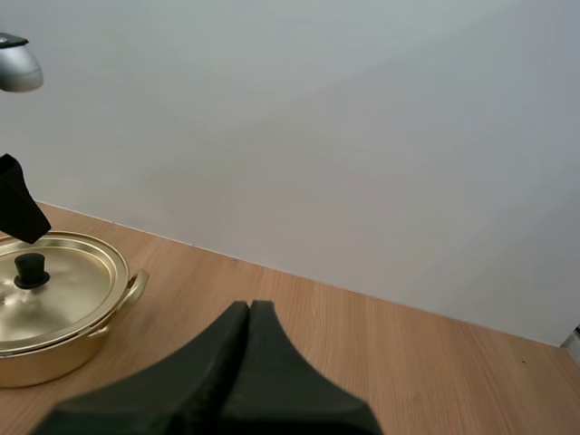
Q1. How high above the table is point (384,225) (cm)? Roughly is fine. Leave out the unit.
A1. 12

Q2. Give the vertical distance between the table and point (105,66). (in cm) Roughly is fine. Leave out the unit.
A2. 24

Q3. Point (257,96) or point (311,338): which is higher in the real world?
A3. point (257,96)

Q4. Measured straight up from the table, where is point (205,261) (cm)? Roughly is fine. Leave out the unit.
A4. 0

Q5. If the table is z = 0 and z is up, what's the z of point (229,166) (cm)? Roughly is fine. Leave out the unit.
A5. 15

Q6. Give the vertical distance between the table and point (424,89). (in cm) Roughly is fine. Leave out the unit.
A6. 31

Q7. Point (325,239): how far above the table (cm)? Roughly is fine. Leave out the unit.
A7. 8

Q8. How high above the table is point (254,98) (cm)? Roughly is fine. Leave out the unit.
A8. 25

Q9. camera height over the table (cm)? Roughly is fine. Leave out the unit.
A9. 34

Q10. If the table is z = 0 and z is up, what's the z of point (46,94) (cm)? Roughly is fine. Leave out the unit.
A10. 19

